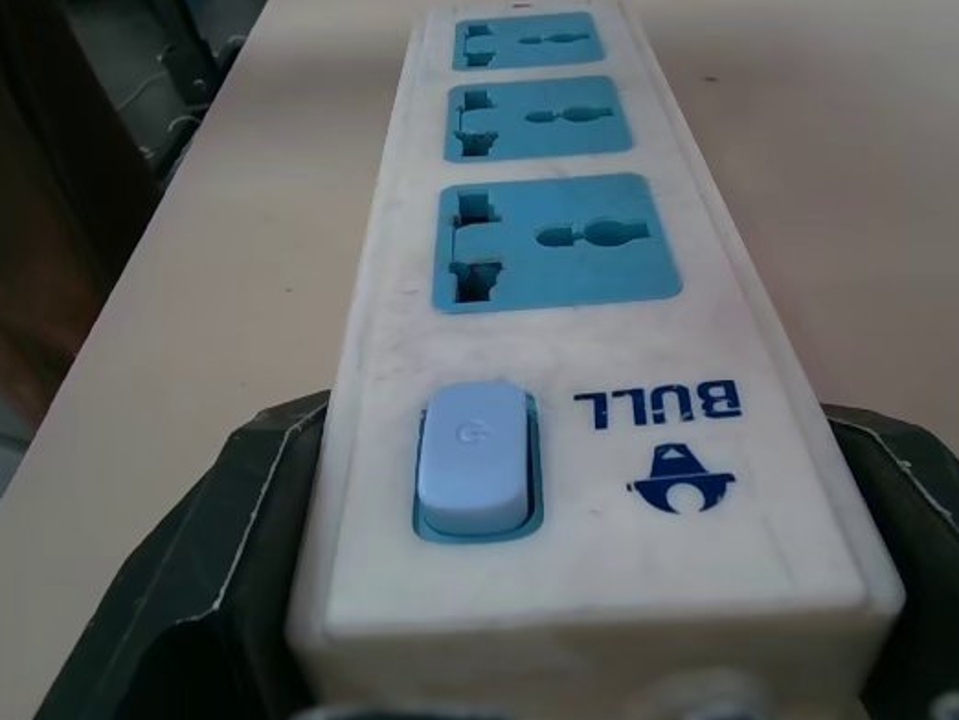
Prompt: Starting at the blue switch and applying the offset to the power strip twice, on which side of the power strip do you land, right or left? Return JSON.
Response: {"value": "right"}

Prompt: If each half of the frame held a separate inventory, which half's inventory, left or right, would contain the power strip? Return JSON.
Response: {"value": "right"}

